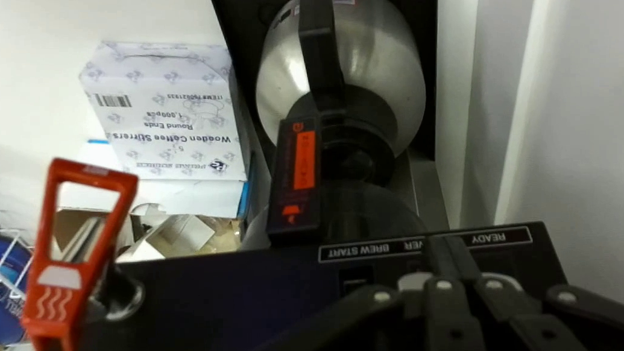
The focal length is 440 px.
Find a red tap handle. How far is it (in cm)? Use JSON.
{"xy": [63, 295], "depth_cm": 14.2}
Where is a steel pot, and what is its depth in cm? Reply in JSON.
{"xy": [371, 54], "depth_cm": 38.8}
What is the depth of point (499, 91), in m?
0.419
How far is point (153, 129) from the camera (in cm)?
47.7
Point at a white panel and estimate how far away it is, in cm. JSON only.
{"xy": [623, 157], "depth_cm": 25.0}
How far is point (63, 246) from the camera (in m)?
0.537
